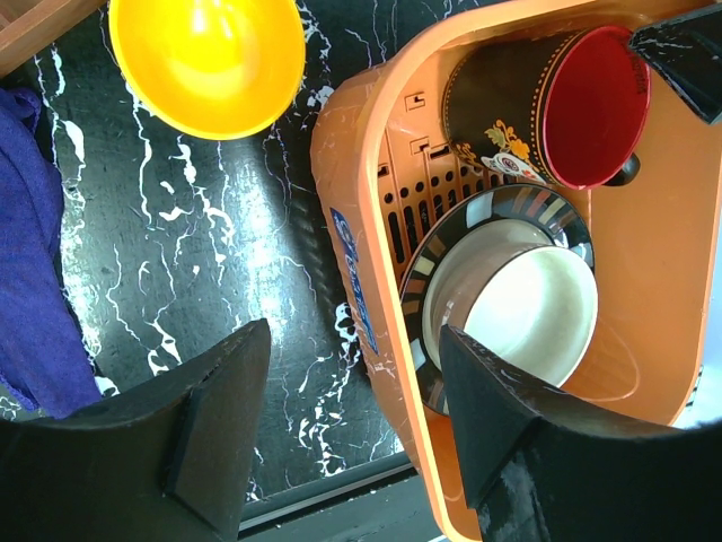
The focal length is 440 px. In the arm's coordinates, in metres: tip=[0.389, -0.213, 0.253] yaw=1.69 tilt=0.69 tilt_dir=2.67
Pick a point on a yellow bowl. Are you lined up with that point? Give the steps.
Yellow bowl: at (214, 67)
Where the gripper would land if lowered straight down: (236, 215)
Error right in the image ~ -0.011 m
Error up in the image ~ 0.106 m
Image right, in the arm's axes = (cos(yaw), sin(yaw)) = (cos(1.69), sin(1.69)) = (-0.119, 0.993)
Image up, in the arm's axes = (-sin(yaw), cos(yaw)) = (-0.993, -0.119)
Move = error right * image right + error up * image up = -0.011 * (-0.119, 0.993) + 0.106 * (-0.993, -0.119) = (-0.104, -0.024) m
Goal = tip + move = (0.389, -0.213) + (-0.104, -0.024) = (0.285, -0.237) m
Length of the move = sqrt((-0.104)**2 + (-0.024)**2) = 0.107 m
Lined up (within 0.02 m)? 0.107 >= 0.02, so no
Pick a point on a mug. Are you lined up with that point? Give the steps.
Mug: at (570, 85)
Where the gripper would land if lowered straight down: (236, 215)
Error right in the image ~ 0.235 m
Error up in the image ~ 0.102 m
Image right, in the arm's axes = (cos(yaw), sin(yaw)) = (cos(1.69), sin(1.69)) = (-0.119, 0.993)
Image up, in the arm's axes = (-sin(yaw), cos(yaw)) = (-0.993, -0.119)
Move = error right * image right + error up * image up = 0.235 * (-0.119, 0.993) + 0.102 * (-0.993, -0.119) = (-0.129, 0.221) m
Goal = tip + move = (0.389, -0.213) + (-0.129, 0.221) = (0.260, 0.008) m
Length of the move = sqrt((-0.129)**2 + 0.221**2) = 0.256 m
Lined up (within 0.02 m)? 0.256 >= 0.02, so no
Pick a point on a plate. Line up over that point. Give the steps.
Plate: at (533, 203)
Where the gripper would land if lowered straight down: (236, 215)
Error right in the image ~ 0.238 m
Error up in the image ~ 0.009 m
Image right, in the arm's axes = (cos(yaw), sin(yaw)) = (cos(1.69), sin(1.69)) = (-0.119, 0.993)
Image up, in the arm's axes = (-sin(yaw), cos(yaw)) = (-0.993, -0.119)
Move = error right * image right + error up * image up = 0.238 * (-0.119, 0.993) + 0.009 * (-0.993, -0.119) = (-0.037, 0.235) m
Goal = tip + move = (0.389, -0.213) + (-0.037, 0.235) = (0.352, 0.022) m
Length of the move = sqrt((-0.037)**2 + 0.235**2) = 0.238 m
Lined up already (within 0.02 m)? 0.238 >= 0.02, so no
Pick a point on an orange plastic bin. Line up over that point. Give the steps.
Orange plastic bin: at (652, 219)
Where the gripper would land if lowered straight down: (236, 215)
Error right in the image ~ 0.318 m
Error up in the image ~ -0.001 m
Image right, in the arm's axes = (cos(yaw), sin(yaw)) = (cos(1.69), sin(1.69)) = (-0.119, 0.993)
Image up, in the arm's axes = (-sin(yaw), cos(yaw)) = (-0.993, -0.119)
Move = error right * image right + error up * image up = 0.318 * (-0.119, 0.993) + (-0.001) * (-0.993, -0.119) = (-0.037, 0.316) m
Goal = tip + move = (0.389, -0.213) + (-0.037, 0.316) = (0.352, 0.103) m
Length of the move = sqrt((-0.037)**2 + 0.316**2) = 0.318 m
Lined up already (within 0.02 m)? 0.318 >= 0.02, so no
